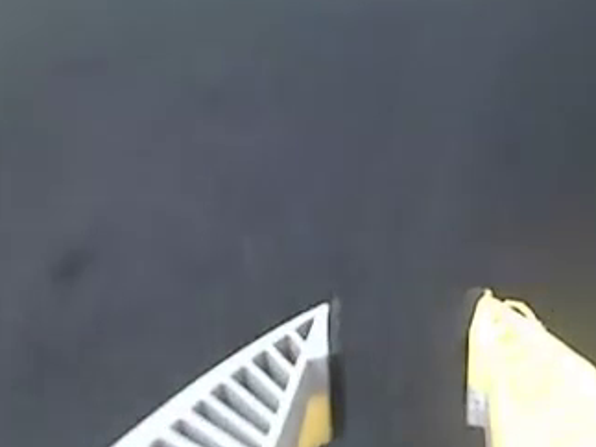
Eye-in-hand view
(1) please estimate depth for the surface at x=183, y=148
(in millimeters)
Solution: 360 mm.
(2) depth from camera for the surface at x=552, y=277
(in millimeters)
Solution: 301 mm.
(3) Does the surface at x=419, y=309 fall at a range of less than 140 mm from the camera? Reply YES or NO.
Solution: NO.
(4) Any idea how far the surface at x=552, y=277 is from the surface at x=419, y=309? (in millimeters)
Solution: 51 mm.
(5) Looking at this photo, what's the depth of the surface at x=360, y=207? (in millimeters)
Solution: 329 mm.
(6) Could you estimate how far the surface at x=277, y=409 is from the camera? (in millimeters)
Solution: 106 mm.
(7) Less than 200 mm from the camera: is that where the surface at x=517, y=159 is? Reply YES or NO.
Solution: NO.
(8) Depth to the surface at x=312, y=139, please. (in millimeters)
Solution: 356 mm.
